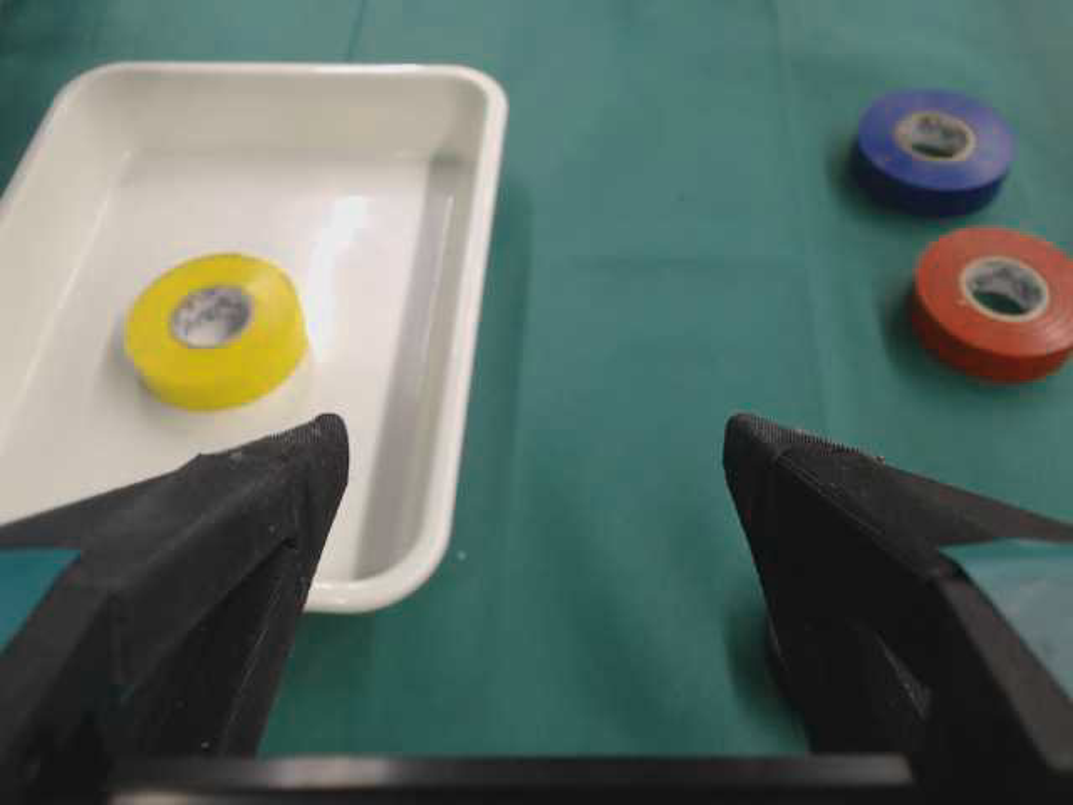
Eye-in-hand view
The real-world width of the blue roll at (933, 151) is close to 2.8 in.
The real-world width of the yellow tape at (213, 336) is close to 2.9 in.
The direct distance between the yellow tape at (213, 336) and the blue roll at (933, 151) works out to 14.0 in.
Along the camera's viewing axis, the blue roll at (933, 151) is 20.7 in out.
